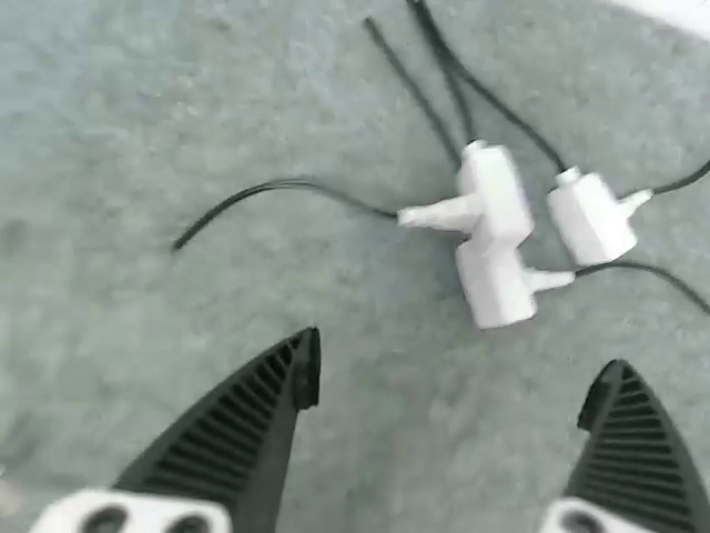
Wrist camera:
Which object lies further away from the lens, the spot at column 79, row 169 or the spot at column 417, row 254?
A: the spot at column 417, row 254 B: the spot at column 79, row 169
A: the spot at column 417, row 254
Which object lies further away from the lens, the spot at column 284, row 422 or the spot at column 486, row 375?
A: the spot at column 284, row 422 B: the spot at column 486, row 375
B: the spot at column 486, row 375
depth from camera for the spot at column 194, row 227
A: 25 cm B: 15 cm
A: 25 cm
